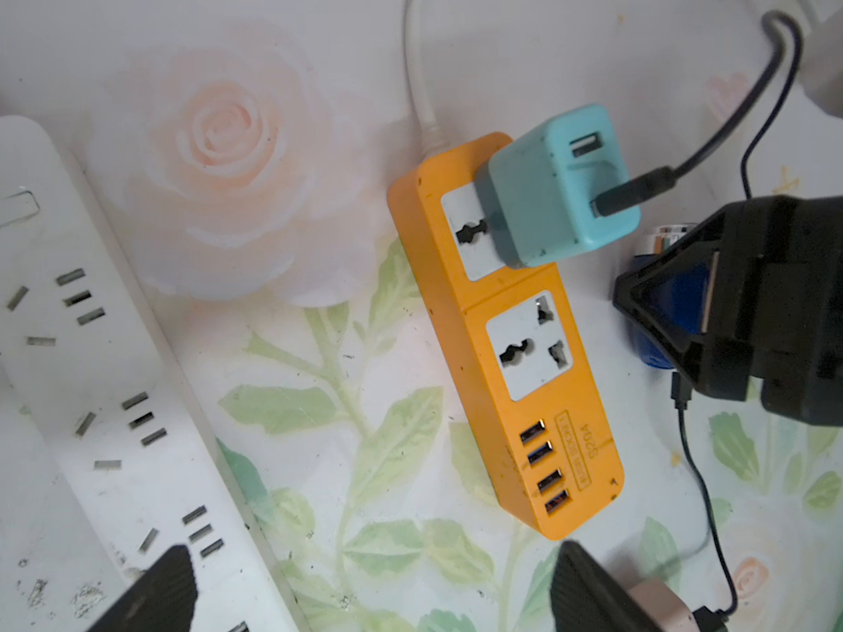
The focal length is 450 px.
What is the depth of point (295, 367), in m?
0.187
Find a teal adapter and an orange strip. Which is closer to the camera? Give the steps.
Teal adapter: pixel (550, 199), depth ≈ 14.5 cm
Orange strip: pixel (515, 415), depth ≈ 18.6 cm
Comparison: 14.5 < 18.6
Closer to the camera: teal adapter
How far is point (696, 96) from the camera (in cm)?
25.5
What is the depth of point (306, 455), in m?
0.189
